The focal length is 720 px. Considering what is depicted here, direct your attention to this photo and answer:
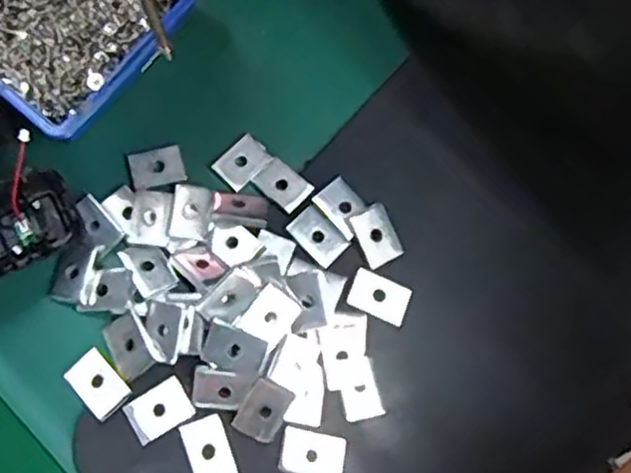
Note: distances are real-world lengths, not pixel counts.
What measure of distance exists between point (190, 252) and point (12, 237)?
8.8 cm

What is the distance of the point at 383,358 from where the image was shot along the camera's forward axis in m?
0.365

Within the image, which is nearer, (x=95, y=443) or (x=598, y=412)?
(x=95, y=443)

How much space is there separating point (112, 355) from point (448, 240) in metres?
0.176

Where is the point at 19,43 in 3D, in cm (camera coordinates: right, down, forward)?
(-15.2, -9.9, 34.5)

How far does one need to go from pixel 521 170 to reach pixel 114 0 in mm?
228

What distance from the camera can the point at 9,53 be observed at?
0.343 metres

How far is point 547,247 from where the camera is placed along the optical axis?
38.8 centimetres

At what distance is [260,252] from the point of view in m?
0.359

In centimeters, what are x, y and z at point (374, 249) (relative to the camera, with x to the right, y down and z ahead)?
(2.7, 0.5, 37.3)

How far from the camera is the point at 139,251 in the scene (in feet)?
1.154

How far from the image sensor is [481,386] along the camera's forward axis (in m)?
0.379

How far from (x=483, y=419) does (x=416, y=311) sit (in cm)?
6.0

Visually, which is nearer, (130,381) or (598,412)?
(130,381)

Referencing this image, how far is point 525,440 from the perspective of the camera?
38.3 cm

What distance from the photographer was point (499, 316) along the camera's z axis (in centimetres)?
38.3

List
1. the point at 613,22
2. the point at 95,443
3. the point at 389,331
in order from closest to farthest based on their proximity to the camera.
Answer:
the point at 613,22 → the point at 95,443 → the point at 389,331

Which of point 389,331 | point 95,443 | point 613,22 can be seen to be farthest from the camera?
point 389,331

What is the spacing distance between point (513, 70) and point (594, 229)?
9.3 cm

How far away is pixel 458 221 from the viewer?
15.18 inches

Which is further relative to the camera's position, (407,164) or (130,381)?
(407,164)

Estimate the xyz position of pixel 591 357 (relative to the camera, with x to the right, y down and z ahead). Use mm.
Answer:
(133, 58, 392)

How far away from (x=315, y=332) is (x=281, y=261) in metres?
0.037
